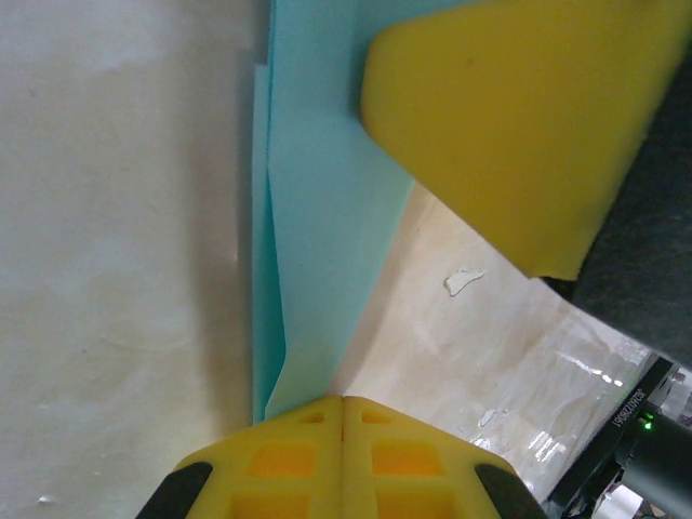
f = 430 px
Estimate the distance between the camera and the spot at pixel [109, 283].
About 55 millimeters.
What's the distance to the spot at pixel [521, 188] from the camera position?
About 48 millimeters.
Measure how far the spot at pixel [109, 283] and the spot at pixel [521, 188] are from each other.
About 53 millimeters.
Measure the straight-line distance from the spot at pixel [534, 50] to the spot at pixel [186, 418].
About 72 millimeters.
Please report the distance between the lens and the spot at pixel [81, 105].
About 47 millimeters.
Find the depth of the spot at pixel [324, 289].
About 79 millimeters.
